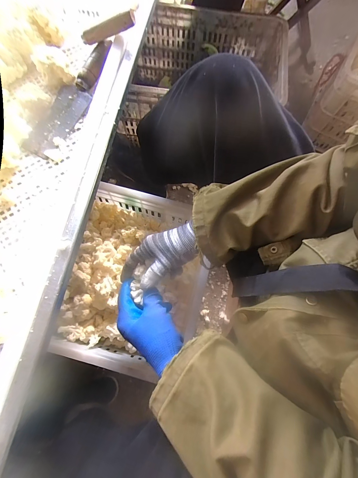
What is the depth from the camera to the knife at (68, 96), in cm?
37.9
